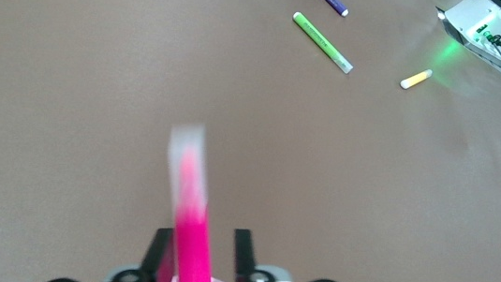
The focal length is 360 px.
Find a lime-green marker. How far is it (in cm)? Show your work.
Pixel: (300, 19)
Endpoints: (295, 13), (349, 70)
Span in the image = sqrt((349 - 295)^2 + (70 - 13)^2) = 79 px
Physical span: about 12.9 cm
Depth = focal length * physical span / span in the image = 360 * 12.9 / 79 = 58.8 cm
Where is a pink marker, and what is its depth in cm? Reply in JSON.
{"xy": [189, 244], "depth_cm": 17.6}
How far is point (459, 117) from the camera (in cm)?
67.3
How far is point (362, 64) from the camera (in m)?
0.63
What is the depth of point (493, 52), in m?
1.00
